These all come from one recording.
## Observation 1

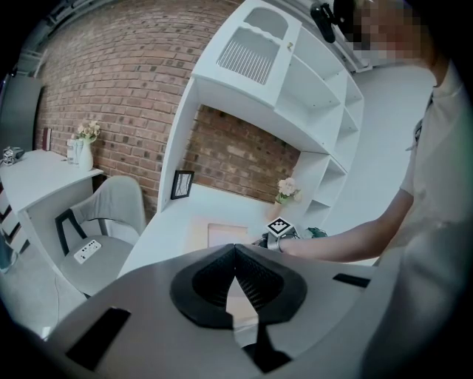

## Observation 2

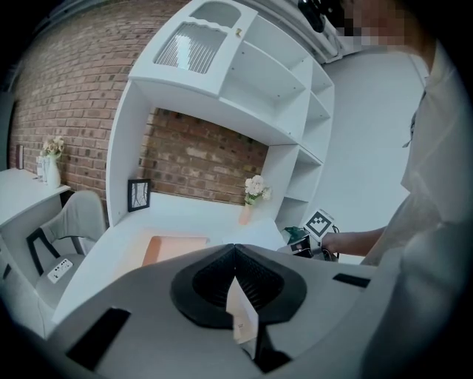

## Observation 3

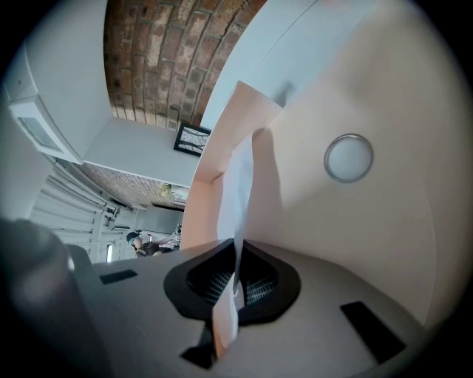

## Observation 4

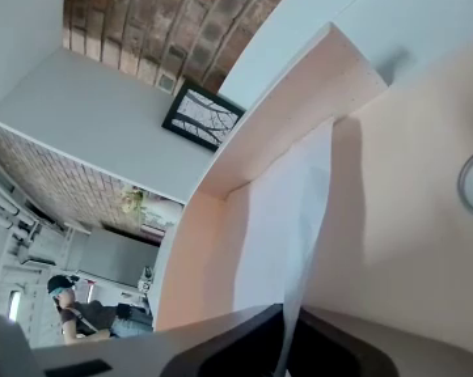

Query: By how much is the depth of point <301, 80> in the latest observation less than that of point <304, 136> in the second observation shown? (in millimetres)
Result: 605 mm
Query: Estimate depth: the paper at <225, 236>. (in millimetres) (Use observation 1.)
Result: approximately 420 mm
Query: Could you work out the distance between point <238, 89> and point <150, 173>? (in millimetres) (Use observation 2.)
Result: approximately 693 mm
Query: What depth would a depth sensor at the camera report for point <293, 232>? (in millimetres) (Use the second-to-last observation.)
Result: approximately 73 mm
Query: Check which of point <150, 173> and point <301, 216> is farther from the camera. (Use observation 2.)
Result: point <301, 216>
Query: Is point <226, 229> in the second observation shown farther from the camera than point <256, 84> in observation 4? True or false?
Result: true
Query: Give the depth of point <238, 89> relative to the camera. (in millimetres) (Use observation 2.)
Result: approximately 508 mm
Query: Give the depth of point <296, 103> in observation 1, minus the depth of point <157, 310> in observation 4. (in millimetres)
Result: 405 mm
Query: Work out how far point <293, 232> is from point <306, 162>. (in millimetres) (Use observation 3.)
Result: approximately 53 mm
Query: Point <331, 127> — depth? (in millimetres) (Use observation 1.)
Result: approximately 463 mm
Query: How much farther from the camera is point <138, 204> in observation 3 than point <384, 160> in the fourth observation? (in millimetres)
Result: 2072 mm
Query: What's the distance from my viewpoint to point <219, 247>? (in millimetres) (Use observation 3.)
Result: approximately 89 mm
